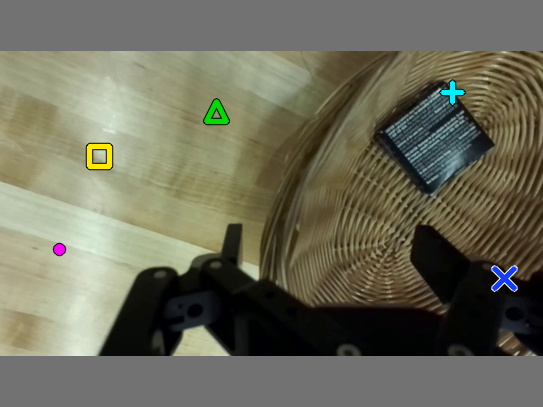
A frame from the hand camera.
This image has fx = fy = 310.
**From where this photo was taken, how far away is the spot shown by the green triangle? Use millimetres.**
192 millimeters

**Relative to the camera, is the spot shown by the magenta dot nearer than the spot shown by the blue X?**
Nope

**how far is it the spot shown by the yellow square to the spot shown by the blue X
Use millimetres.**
208 millimeters

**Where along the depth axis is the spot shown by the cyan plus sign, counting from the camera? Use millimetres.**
185 millimeters

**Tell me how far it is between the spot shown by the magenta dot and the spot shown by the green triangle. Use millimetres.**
131 millimeters

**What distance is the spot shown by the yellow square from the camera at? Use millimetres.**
186 millimeters

